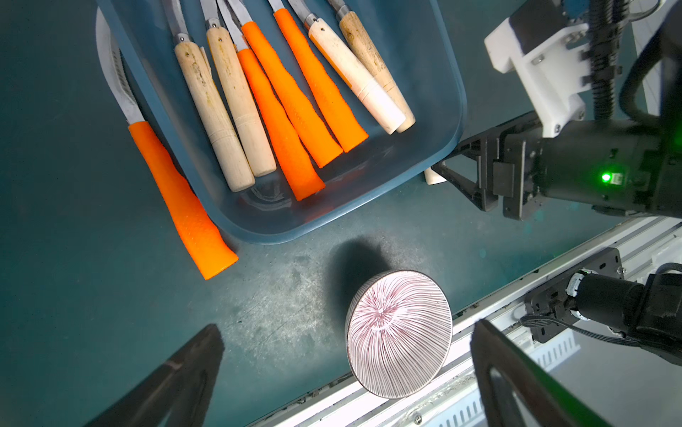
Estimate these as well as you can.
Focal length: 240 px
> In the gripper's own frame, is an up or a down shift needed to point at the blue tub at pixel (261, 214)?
Down.
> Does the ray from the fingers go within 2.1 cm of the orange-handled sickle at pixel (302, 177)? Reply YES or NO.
NO.
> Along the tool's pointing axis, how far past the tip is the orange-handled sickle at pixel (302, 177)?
Approx. 16.1 cm.
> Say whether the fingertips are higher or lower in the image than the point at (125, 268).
Lower.
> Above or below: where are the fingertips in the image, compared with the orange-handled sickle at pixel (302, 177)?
Below.
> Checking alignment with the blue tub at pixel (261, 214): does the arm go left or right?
Left.
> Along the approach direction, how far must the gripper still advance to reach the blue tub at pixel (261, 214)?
Approx. 14.1 cm.
